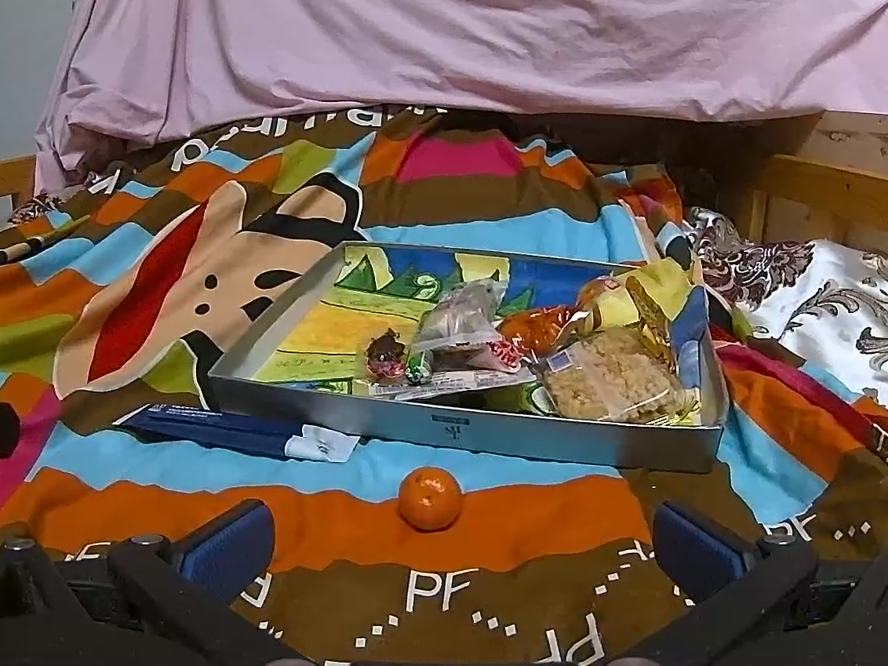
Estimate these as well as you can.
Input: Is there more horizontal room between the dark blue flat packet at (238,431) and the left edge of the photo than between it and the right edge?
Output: no
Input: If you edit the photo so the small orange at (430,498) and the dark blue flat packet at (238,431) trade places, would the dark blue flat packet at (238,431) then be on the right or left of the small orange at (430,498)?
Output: right
